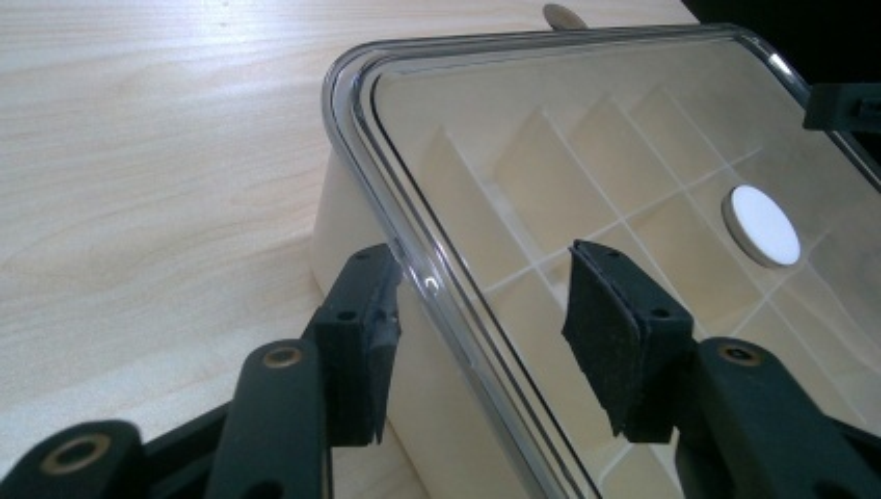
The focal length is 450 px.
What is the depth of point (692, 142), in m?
0.236
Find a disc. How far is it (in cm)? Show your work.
Position in the image: (761, 221)
Endpoints: (732, 189), (788, 264)
Span in pixels = √((788 - 732)² + (264 - 189)²) = 94 px
Real span ≈ 4.3 cm
Depth = focal length · real span / span in pixels = 450 · 4.3 / 94 = 20.6 cm
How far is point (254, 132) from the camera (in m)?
0.196
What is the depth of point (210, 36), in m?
0.211
